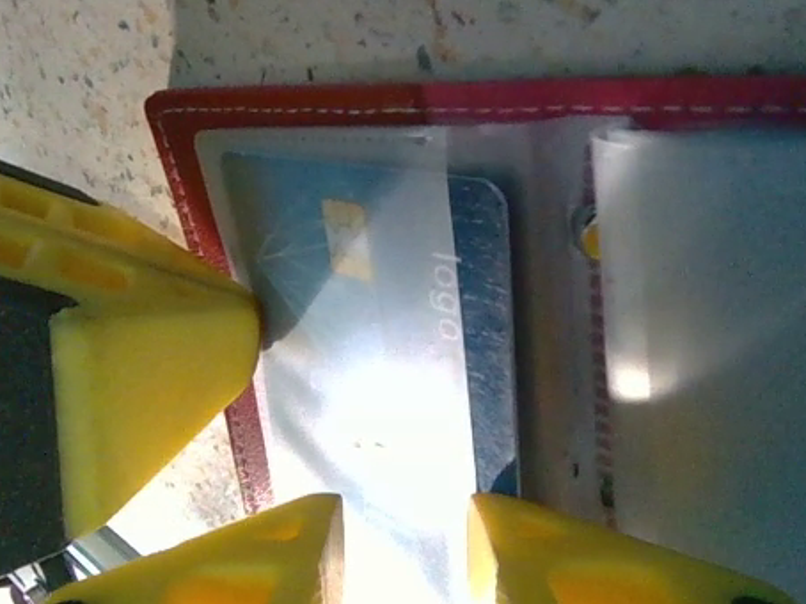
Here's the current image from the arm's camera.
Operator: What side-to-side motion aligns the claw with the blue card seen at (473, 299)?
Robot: Right: 0.3 inches.
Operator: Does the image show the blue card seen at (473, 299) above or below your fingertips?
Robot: Above.
